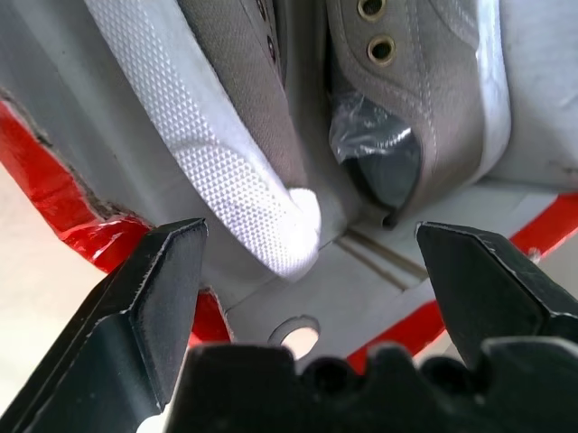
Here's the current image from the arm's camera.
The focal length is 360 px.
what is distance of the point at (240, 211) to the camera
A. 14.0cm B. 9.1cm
B
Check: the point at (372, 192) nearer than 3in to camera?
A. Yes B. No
B
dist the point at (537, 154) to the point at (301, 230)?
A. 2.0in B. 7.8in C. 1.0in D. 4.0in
D
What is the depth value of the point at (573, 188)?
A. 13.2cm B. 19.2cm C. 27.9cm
A
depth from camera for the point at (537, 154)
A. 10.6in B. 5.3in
B
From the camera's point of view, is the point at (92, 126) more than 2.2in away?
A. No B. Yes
B
